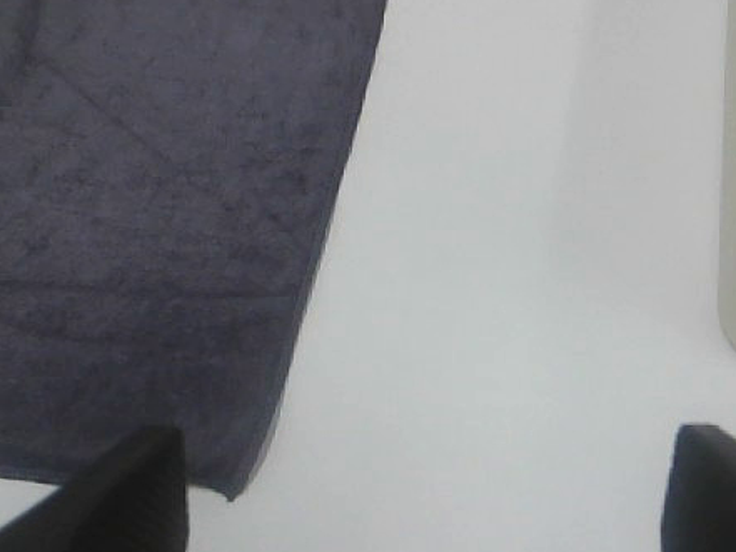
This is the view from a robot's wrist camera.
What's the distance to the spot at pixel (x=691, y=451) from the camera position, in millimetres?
Its depth is about 108 mm.
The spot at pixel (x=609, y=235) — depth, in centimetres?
The depth is 43 cm.
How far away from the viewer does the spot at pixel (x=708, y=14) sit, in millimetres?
Somewhere near 532 mm.
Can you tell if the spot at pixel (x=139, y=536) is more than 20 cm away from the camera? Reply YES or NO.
NO
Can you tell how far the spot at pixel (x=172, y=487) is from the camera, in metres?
Approximately 0.12 m.
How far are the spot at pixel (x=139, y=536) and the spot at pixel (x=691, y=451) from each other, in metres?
Close to 0.07 m.
